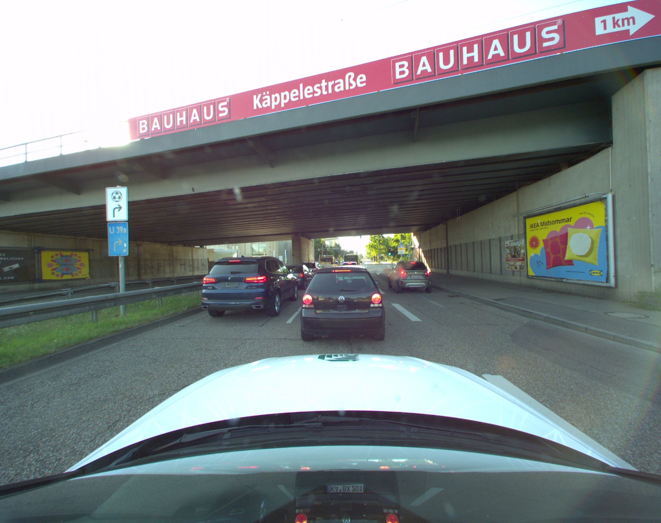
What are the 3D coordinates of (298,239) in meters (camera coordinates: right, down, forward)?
(-4.50, -2.52, 30.50)

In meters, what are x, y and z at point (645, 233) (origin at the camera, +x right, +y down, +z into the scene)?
(8.19, -0.69, 6.52)

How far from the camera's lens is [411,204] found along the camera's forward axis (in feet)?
53.5

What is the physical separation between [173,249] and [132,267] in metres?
7.04

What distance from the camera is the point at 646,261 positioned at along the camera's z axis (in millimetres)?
6517

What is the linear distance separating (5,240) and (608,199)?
3524 cm

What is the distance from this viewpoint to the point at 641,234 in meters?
6.62

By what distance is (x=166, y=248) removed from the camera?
34.6 metres

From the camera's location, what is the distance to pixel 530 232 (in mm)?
10813

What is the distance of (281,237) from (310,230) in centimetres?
822

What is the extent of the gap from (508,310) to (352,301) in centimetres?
591

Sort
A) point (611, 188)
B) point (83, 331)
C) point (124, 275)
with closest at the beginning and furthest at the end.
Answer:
point (83, 331), point (611, 188), point (124, 275)

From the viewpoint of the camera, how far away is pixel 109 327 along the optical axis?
5.37 metres

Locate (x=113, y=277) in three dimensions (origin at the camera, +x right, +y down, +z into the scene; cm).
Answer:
(-2423, 185, 2701)

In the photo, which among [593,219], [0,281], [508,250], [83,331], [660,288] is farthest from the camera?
[0,281]

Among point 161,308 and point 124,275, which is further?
point 124,275

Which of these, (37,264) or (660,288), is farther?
(37,264)

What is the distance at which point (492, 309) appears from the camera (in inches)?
304

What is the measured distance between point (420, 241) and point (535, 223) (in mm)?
20865

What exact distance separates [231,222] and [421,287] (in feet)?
51.6

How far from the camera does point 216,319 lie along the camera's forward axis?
6791 millimetres

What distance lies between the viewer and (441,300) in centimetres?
969

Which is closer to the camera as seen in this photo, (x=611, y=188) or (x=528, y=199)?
(x=611, y=188)
